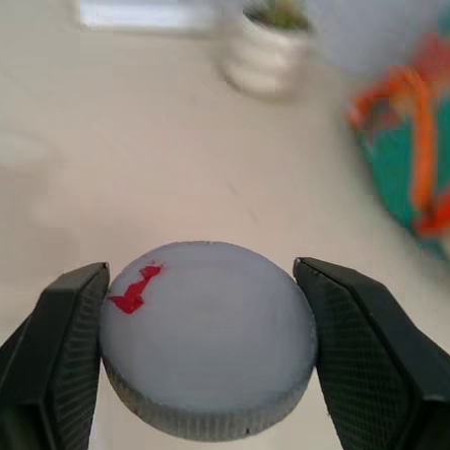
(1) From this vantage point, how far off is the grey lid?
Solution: Along the camera's viewing axis, the grey lid is 8.2cm out.
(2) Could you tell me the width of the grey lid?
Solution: Side to side, the width of the grey lid is about 4.6cm.
